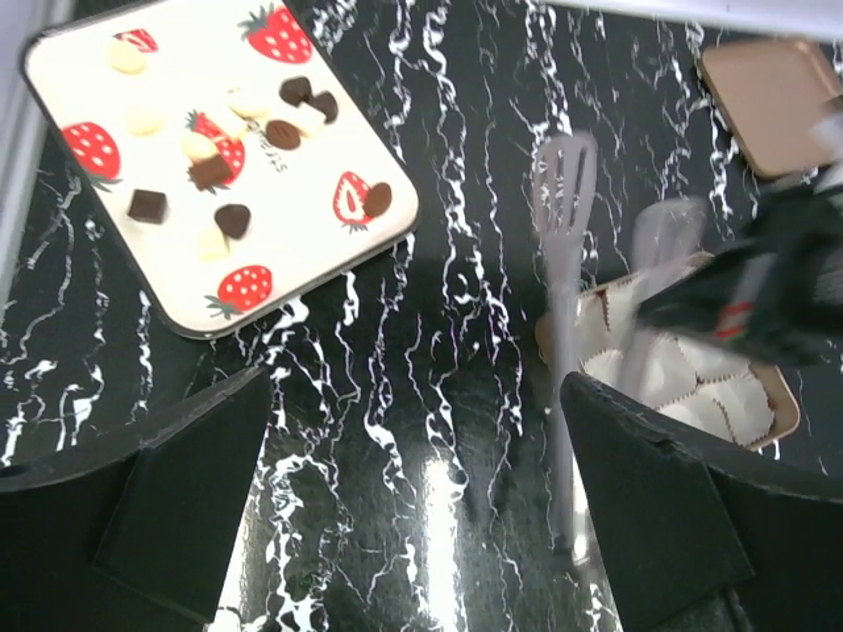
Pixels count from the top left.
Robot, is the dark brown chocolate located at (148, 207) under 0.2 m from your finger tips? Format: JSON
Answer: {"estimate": false}
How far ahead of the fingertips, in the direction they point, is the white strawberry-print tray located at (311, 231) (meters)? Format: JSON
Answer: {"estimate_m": 0.298}
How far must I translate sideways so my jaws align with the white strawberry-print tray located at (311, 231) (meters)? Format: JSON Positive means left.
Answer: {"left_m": 0.106}
